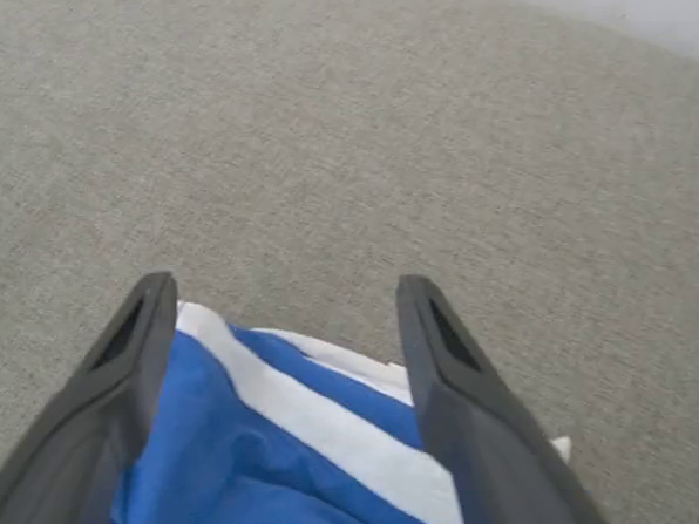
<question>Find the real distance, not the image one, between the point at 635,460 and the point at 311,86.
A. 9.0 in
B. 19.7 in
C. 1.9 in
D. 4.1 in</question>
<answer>A. 9.0 in</answer>
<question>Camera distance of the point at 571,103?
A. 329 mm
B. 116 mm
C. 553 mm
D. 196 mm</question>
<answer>A. 329 mm</answer>
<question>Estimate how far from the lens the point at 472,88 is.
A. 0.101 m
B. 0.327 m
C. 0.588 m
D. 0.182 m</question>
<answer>B. 0.327 m</answer>
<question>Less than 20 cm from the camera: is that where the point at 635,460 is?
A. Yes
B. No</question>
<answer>B. No</answer>
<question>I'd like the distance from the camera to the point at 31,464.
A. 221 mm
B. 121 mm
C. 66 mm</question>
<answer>C. 66 mm</answer>
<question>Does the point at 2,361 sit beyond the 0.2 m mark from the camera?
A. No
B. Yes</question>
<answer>B. Yes</answer>
